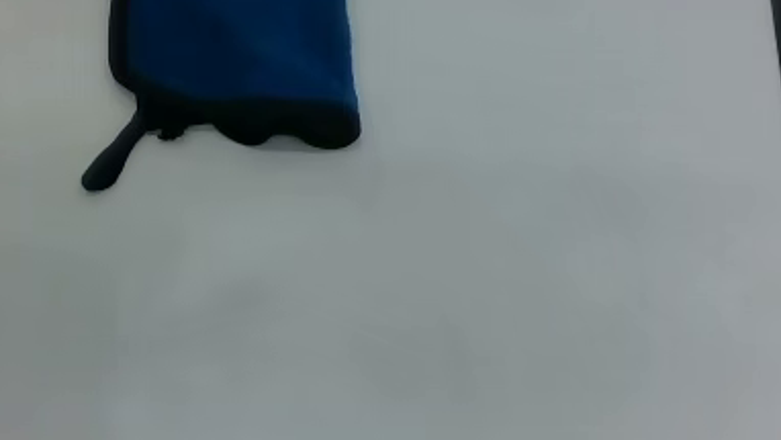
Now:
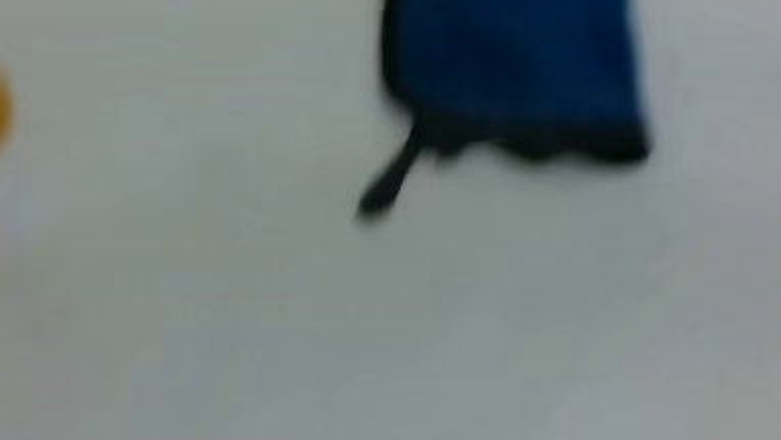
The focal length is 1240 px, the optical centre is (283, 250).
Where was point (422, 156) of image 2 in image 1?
[145, 139]
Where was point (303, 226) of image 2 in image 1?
[28, 197]
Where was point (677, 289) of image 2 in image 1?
[381, 258]
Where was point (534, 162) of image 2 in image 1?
[251, 145]
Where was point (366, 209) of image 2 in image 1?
[91, 186]
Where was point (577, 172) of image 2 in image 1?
[293, 152]
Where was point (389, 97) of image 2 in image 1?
[117, 78]
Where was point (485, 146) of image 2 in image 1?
[207, 129]
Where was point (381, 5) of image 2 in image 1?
out of view
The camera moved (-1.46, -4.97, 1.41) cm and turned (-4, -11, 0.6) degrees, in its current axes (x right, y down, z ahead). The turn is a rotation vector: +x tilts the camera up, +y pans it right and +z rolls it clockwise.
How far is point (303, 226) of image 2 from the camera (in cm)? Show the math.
In image 1: (28, 197)
Lens distortion: small
Corrected for the turn = (28, 197) rotated by (4, 11, -0.6) degrees = (268, 113)
Shift in y = 113 - 226 = -113 px
Pixels from centre = 113 - 250 = -137 px
Depth = (focal length · move down - pixels from centre · move ahead) / shift = (1240 · (-4.97) - (-137) · 1.41) / (-113) = (-6162.8 - (-193.17)) / (-113) = -5969.63 / (-113) = 52.8 cm
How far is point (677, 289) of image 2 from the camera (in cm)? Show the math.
In image 1: (381, 258)
Lens distortion: small
Corrected for the turn = (381, 258) rotated by (4, 11, -0.6) degrees = (627, 167)
Shift in y = 167 - 289 = -122 px
Pixels from centre = 167 - 250 = -83 px
Depth = (focal length · move down - pixels from centre · move ahead) / shift = (1240 · (-4.97) - (-83) · 1.41) / (-122) = (-6162.8 - (-117.03)) / (-122) = -6045.77 / (-122) = 49.6 cm
